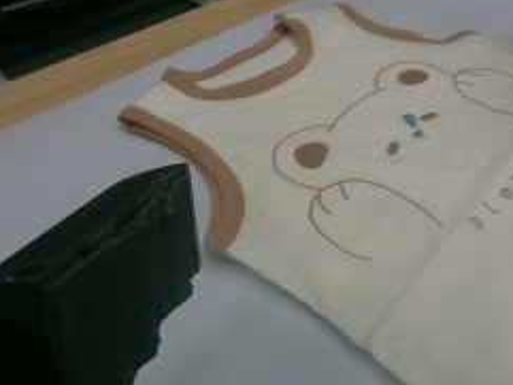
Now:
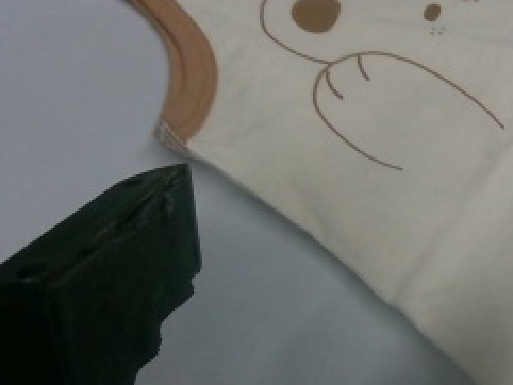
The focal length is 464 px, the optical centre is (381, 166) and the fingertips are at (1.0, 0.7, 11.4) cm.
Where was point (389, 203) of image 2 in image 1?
[361, 282]
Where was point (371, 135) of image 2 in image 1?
[349, 237]
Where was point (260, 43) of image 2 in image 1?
[273, 178]
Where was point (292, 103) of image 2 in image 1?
[295, 218]
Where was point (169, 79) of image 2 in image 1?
[212, 208]
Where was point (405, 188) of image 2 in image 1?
[372, 271]
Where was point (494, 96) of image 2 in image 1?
[436, 205]
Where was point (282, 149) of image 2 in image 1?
[289, 250]
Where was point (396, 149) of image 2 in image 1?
[367, 246]
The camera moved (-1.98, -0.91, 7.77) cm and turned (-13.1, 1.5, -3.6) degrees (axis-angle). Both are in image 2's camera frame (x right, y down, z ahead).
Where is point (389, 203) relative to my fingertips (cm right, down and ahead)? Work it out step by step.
Same point in image 1: (361, 282)
Lens distortion: small
Corrected for the turn = (361, 282) rotated by (13.1, -1.5, 3.6) degrees = (346, 172)
Disparity in x = 346 - 389 = -43 px
Pixels from centre = 346 - 381 = -35 px
Depth = (focal length * move right - pixels from centre * move ahead) / disparity = (464 * (-1.98) - (-35) * 7.77) / (-43) = (-918.72 - (-271.95)) / (-43) = -646.77 / (-43) = 15.0 cm
Right of the camera = (x - centre x) * depth / focal length = (389 - 381) * 15.0 / 464 = 0.3 cm
Down from the camera = (y - centre y) * depth / focal length = (203 - 166) * 15.0 / 464 = 1.2 cm
From the fingertips = (right, down, depth) - fingertips = (0.3, 1.2, 15.0) - (1.0, 0.7, 11.4) = (-0.7, 0.5, 3.6) cm
Between the fingers? no
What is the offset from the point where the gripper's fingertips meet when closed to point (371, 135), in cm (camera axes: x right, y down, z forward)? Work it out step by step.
Same point in image 1: (349, 237)
Lens distortion: small
Corrected for the turn = (349, 237) rotated by (13.1, -1.5, 3.6) degrees = (336, 128)
Disparity in x = 336 - 371 = -35 px
Pixels from centre = 336 - 381 = -45 px
Depth = (focal length * move right - pixels from centre * move ahead) / disparity = (464 * (-1.98) - (-45) * 7.77) / (-35) = (-918.72 - (-349.65)) / (-35) = -569.07 / (-35) = 16.3 cm
Right of the camera = (x - centre x) * depth / focal length = (371 - 381) * 16.3 / 464 = -0.4 cm
Down from the camera = (y - centre y) * depth / focal length = (135 - 166) * 16.3 / 464 = -1.1 cm
From the fingertips = (right, down, depth) - fingertips = (-0.4, -1.1, 16.3) - (1.0, 0.7, 11.4) = (-1.4, -1.8, 4.9) cm
Between the fingers? no
